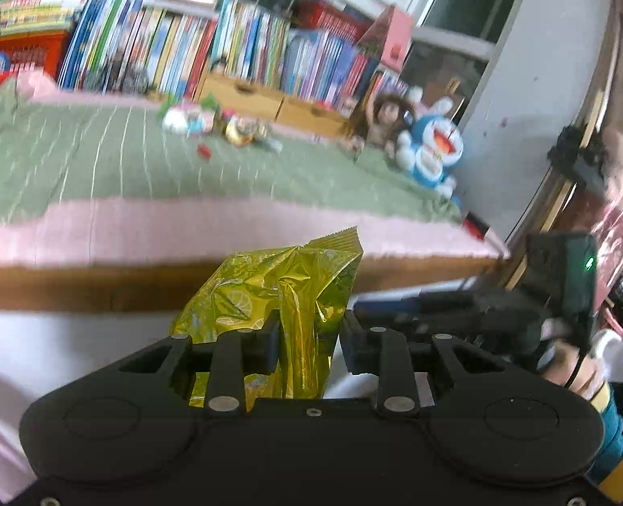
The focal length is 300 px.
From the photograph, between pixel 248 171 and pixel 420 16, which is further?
pixel 420 16

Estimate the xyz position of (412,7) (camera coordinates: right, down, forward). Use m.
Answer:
(0.405, -0.977, 0.849)

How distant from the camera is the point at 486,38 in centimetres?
106.0

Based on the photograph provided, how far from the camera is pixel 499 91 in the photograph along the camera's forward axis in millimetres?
676

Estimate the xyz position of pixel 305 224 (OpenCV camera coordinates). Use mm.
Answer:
(-7, -31, 326)

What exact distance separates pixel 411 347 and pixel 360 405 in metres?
0.039

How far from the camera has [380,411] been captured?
0.190ft

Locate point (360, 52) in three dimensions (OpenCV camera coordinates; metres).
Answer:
(0.153, -0.633, 0.792)

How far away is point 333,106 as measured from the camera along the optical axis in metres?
0.876

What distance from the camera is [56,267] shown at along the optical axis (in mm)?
149

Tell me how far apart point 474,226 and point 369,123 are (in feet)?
1.420

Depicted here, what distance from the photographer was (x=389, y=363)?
78 mm

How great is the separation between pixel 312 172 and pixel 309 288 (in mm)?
384

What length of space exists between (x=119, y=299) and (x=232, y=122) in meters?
0.372

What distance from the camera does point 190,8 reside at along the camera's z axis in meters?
0.492

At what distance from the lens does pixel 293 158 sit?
0.514 metres

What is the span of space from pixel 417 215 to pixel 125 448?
0.572 metres

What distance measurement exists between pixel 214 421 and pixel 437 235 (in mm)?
517

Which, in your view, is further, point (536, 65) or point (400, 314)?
point (536, 65)

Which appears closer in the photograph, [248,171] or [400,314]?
[400,314]

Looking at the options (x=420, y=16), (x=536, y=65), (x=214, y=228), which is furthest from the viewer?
(x=420, y=16)

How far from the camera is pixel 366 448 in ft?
0.156

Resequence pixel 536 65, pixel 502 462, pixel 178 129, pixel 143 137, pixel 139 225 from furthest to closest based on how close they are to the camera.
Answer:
pixel 536 65, pixel 178 129, pixel 143 137, pixel 139 225, pixel 502 462
